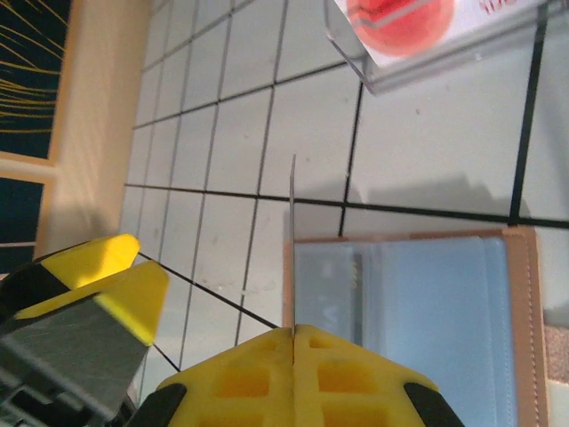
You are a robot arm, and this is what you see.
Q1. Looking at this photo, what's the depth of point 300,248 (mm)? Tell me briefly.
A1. Along the camera's viewing axis, point 300,248 is 250 mm out.

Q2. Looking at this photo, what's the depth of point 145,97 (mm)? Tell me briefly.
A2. Along the camera's viewing axis, point 145,97 is 586 mm out.

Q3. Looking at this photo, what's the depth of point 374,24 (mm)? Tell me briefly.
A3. Along the camera's viewing axis, point 374,24 is 191 mm out.

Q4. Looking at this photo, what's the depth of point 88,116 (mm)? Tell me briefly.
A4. Along the camera's viewing axis, point 88,116 is 648 mm out.

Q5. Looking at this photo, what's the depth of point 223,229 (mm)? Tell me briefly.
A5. Along the camera's viewing axis, point 223,229 is 346 mm out.

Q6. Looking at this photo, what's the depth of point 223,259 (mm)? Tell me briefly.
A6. Along the camera's viewing axis, point 223,259 is 340 mm out.

